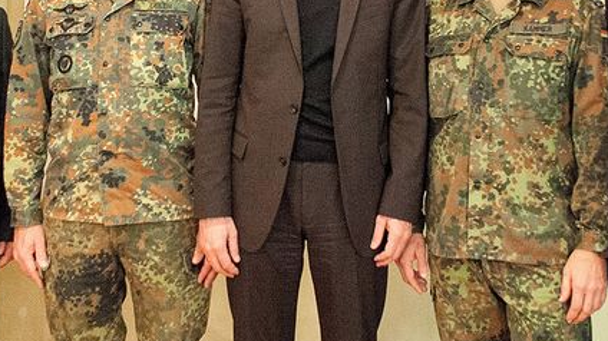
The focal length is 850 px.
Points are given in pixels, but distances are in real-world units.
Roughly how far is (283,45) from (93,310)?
32.9 inches

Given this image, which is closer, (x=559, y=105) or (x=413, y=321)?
(x=559, y=105)

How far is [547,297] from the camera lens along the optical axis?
85.6 inches

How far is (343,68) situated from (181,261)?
0.65 meters

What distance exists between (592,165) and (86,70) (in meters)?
1.28

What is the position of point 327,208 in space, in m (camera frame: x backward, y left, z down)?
(-2.12, -0.05, 0.09)

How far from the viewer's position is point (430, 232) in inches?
88.6

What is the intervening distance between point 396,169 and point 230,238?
1.46ft

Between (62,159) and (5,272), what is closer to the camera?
(62,159)

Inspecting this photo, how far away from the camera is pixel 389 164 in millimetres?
2201

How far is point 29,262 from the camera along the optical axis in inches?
86.1

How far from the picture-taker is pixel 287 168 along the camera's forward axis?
2.10m

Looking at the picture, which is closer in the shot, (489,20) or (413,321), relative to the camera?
(489,20)

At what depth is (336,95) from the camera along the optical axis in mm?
2091

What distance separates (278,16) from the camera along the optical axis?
2.09m

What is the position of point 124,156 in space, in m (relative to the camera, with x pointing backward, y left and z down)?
(-2.15, 0.46, -0.03)

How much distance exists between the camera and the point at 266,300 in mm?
2177

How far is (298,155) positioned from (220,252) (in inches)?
12.2

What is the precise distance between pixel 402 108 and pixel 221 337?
6.10 ft

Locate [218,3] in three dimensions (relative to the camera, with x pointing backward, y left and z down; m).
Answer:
(-2.16, 0.22, -0.43)

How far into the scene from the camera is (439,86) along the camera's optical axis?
2.21 m
